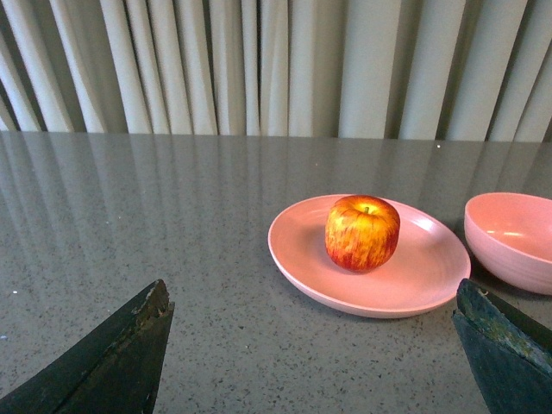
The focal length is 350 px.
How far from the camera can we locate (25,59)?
2.184 ft

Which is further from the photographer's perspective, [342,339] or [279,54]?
[279,54]

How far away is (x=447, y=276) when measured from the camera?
1.053 feet

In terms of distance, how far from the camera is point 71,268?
0.34m

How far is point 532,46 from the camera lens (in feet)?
2.01

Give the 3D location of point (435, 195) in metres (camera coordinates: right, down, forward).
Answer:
(0.232, -0.024, 0.497)

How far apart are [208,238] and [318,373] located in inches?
8.02

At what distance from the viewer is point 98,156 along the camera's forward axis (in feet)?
2.08

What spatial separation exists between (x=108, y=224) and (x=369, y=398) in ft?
1.14

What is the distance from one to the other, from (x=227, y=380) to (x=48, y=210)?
361mm

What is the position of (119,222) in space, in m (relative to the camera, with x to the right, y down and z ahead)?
(-0.193, 0.012, 0.424)

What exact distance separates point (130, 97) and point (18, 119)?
0.27 meters

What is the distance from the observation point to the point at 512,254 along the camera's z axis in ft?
0.91

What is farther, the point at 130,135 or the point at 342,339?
the point at 130,135

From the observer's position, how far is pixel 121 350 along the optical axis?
0.240 ft

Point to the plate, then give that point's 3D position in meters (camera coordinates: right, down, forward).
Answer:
(414,285), at (0.129, 0.069, 0.320)

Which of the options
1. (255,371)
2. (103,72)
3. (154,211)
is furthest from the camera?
(103,72)

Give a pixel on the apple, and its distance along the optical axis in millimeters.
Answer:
(362,231), 299 millimeters

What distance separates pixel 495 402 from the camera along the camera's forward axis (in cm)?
8.3
